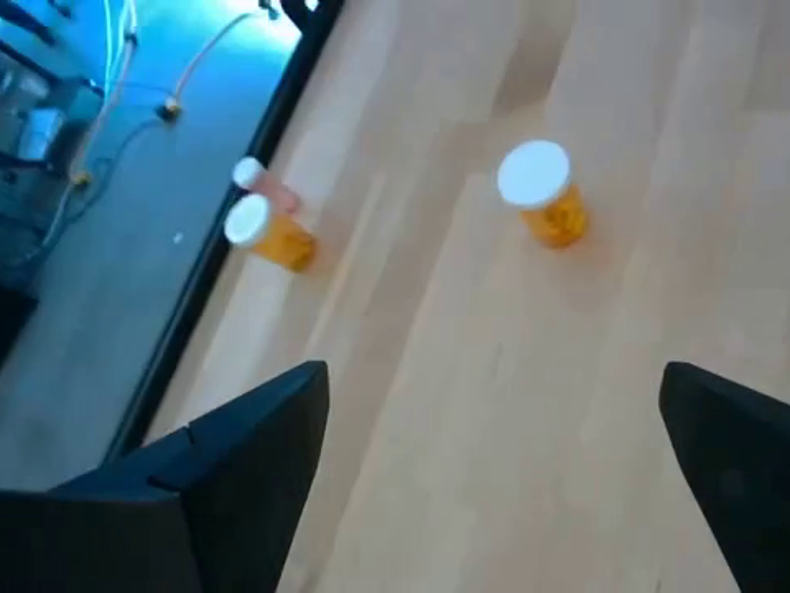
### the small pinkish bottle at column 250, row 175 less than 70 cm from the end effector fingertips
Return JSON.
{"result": true}

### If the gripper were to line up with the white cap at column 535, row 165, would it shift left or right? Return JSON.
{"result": "right"}

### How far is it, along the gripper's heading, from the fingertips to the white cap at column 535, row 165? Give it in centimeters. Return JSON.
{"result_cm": 23.5}

